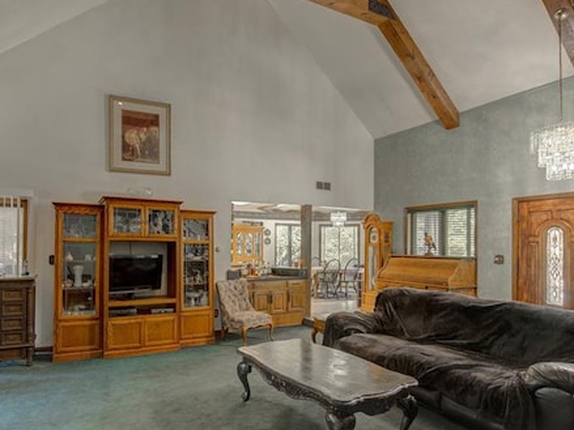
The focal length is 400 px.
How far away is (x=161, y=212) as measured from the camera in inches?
211

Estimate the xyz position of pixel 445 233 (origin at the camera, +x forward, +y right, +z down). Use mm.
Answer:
(6903, 2626, 316)

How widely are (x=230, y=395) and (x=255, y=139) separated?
4166mm

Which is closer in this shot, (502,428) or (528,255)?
(502,428)

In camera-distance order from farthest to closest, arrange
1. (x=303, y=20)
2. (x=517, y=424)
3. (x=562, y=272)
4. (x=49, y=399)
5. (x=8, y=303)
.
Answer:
(x=303, y=20), (x=562, y=272), (x=8, y=303), (x=49, y=399), (x=517, y=424)

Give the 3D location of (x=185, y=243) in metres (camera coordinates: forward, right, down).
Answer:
(5.69, -1.48, 0.42)

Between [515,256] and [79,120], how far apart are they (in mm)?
6288

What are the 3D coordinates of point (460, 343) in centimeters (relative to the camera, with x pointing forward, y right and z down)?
(406, 171, 128)

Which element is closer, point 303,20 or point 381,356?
point 381,356

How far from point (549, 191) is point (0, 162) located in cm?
699

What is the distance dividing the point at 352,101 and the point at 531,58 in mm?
2971

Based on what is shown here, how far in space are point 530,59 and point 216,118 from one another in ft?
14.1

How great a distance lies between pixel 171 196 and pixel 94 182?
107 cm

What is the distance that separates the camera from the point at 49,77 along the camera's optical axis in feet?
16.8

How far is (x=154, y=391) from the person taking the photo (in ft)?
12.5

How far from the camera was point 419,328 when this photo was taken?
4485mm

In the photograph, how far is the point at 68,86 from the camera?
5252mm

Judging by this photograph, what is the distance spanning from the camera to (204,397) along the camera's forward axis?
367cm

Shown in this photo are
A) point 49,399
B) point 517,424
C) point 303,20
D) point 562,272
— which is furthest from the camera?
point 303,20

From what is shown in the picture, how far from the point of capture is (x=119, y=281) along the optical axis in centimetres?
520

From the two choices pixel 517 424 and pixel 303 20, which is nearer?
pixel 517 424

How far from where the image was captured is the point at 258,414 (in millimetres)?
3333

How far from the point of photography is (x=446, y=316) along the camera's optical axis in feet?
14.1
